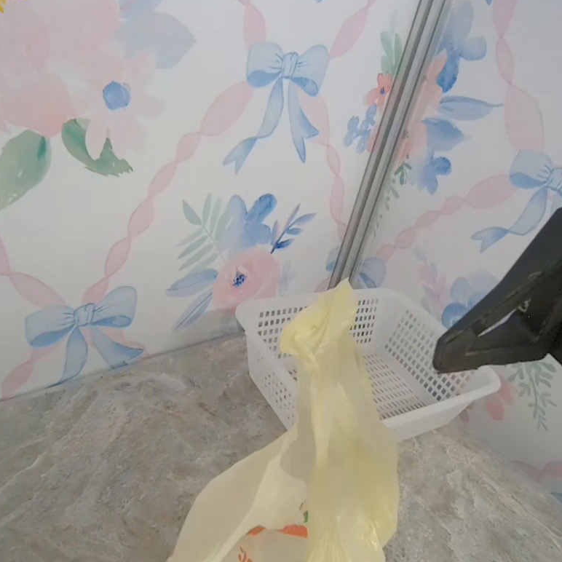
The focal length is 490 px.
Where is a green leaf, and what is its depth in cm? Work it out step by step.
Position in the image: (24, 161)
Endpoints: (2, 209), (36, 133)
Size in pixels = √((36 − 2)² + (209 − 133)²) = 83 px
Actual size ≈ 8.1 cm
Depth = focal length × actual size / size in pixels = 490 × 8.1 / 83 = 47.8 cm
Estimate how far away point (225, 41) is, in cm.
57.6
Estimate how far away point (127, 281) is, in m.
0.653
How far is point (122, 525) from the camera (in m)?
0.502
